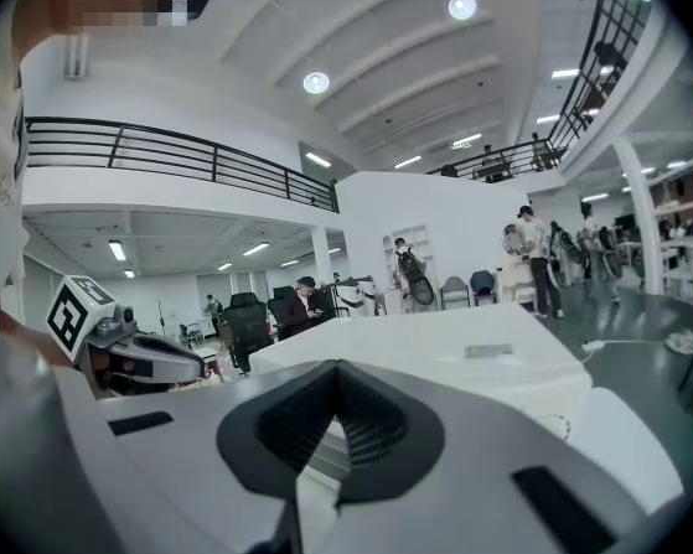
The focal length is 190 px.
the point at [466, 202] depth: 303cm.
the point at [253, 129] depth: 301cm.
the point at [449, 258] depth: 323cm.
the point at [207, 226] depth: 295cm.
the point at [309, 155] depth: 445cm.
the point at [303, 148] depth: 423cm.
